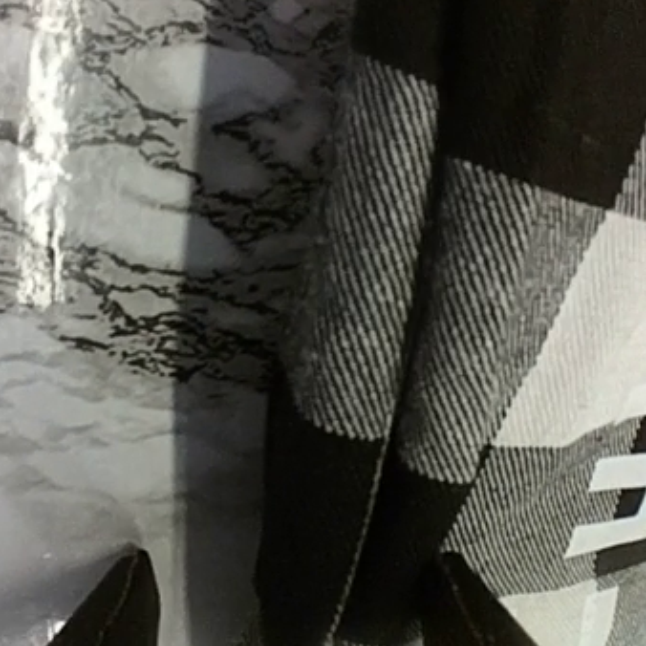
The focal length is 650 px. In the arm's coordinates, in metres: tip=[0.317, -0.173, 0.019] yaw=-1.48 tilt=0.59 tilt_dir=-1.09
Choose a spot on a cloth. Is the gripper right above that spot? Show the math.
Cloth: at (507, 119)
Going straight down, the gripper lands at: (289, 587)
Error right in the picture ≈ 0.018 m
Error up in the picture ≈ 0.071 m
Picture right, in the arm's axes = (cos(yaw), sin(yaw)) = (cos(-1.48), sin(-1.48)) = (0.091, -0.996)
Picture up, in the arm's axes = (-sin(yaw), cos(yaw)) = (0.996, 0.091)
Move = error right * picture right + error up * picture up = 0.018 * (0.091, -0.996) + 0.071 * (0.996, 0.091) = (0.072, -0.011) m
Goal = tip + move = (0.317, -0.173) + (0.072, -0.011) = (0.389, -0.184) m
Length of the move = sqrt(0.072^2 + (-0.011)^2) = 0.073 m
Lined up (within 0.02 m)? 0.073 >= 0.02, so no
